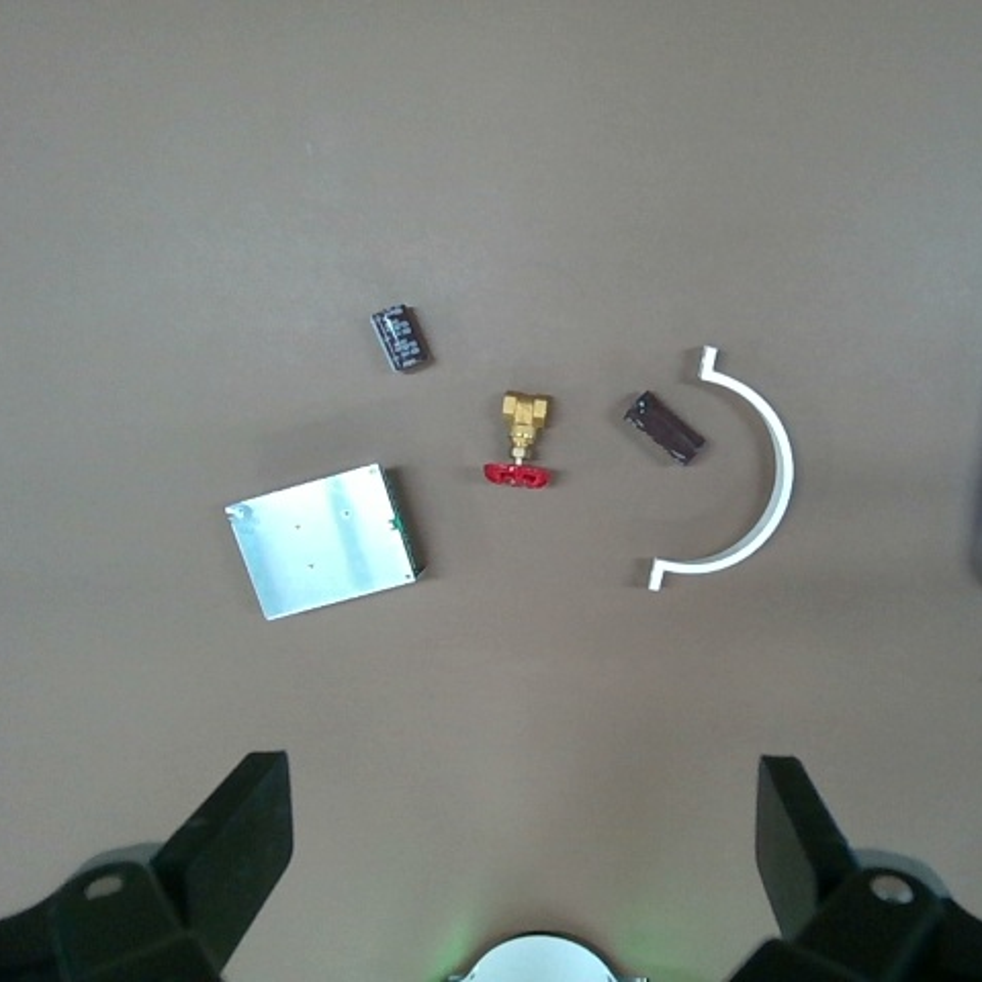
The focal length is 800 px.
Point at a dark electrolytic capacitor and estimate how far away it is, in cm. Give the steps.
Pixel: (395, 326)
Edges: (388, 310), (414, 368)
Span in the image = √((414 − 388)² + (368 − 310)²) = 64 px
Actual span ≈ 4.8 cm
Depth = focal length × actual span / span in the image = 800 × 4.8 / 64 = 60.0 cm
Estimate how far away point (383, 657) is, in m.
0.68
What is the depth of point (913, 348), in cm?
62.5
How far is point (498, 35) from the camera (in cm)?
59.3
